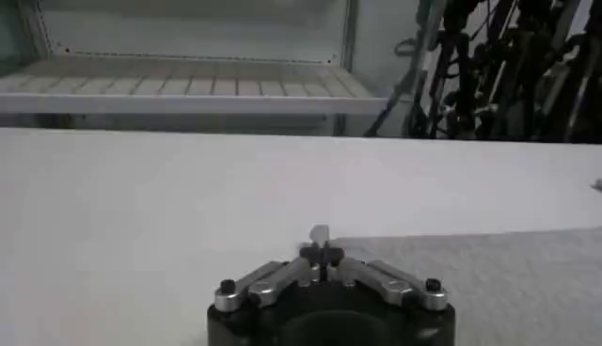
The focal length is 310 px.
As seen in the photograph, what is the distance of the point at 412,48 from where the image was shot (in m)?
1.015

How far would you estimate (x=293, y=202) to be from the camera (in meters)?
0.281

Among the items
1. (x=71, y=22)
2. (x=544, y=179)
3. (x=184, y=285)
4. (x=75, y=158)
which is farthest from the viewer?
(x=71, y=22)

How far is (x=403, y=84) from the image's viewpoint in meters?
1.099

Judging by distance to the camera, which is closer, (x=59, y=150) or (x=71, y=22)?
(x=59, y=150)

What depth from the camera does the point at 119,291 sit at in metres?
0.189

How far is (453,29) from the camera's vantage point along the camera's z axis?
873 millimetres

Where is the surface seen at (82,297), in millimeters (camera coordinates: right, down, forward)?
(-131, 72, 183)

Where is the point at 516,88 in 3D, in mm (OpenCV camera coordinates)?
(787, -323, 1127)

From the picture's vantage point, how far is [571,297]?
0.212 metres

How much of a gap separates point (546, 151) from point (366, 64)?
713mm

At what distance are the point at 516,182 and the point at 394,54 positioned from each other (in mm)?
794

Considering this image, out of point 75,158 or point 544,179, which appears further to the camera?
point 544,179

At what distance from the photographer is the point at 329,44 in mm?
1041

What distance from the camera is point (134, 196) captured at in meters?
0.271

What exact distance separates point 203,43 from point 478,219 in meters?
0.953

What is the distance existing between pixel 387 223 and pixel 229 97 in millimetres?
548

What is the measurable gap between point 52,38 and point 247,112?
66.6cm

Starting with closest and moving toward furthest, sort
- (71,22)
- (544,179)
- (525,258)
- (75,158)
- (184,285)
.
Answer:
(184,285), (525,258), (75,158), (544,179), (71,22)

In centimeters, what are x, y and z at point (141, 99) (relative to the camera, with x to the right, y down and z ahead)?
(-34.7, -16.9, 66.8)

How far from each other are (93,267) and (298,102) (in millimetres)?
598

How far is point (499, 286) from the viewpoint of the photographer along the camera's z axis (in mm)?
216

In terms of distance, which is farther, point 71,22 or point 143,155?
point 71,22
